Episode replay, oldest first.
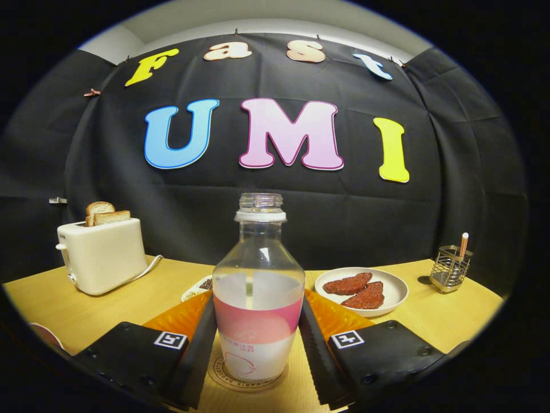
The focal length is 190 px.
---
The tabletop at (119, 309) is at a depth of 187 mm.
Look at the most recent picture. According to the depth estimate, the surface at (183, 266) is 402 mm from the camera.
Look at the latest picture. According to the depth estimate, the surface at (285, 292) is 98 mm from the camera.
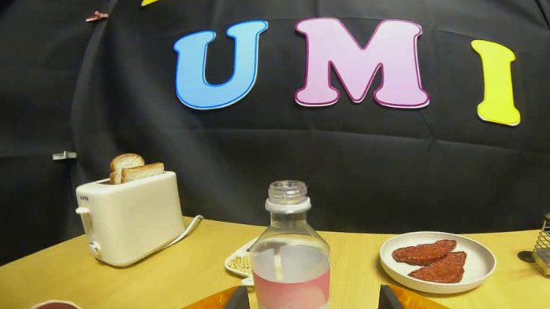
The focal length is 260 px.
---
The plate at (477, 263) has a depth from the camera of 274 mm.
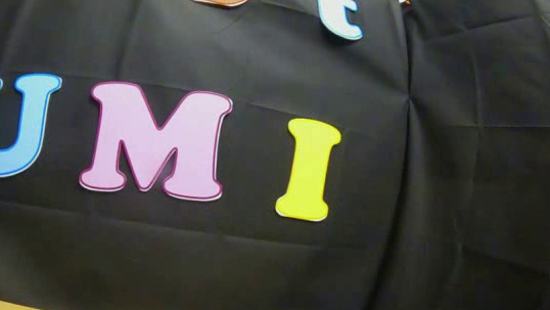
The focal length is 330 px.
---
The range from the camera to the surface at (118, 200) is 686 mm.
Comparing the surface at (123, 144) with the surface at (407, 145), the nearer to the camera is the surface at (123, 144).
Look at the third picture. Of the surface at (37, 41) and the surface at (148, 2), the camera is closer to the surface at (37, 41).
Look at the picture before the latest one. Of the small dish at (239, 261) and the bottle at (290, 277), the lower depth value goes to the bottle.
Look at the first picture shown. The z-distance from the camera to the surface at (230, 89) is 549 mm.
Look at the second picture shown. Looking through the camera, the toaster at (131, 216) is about 388 mm away.
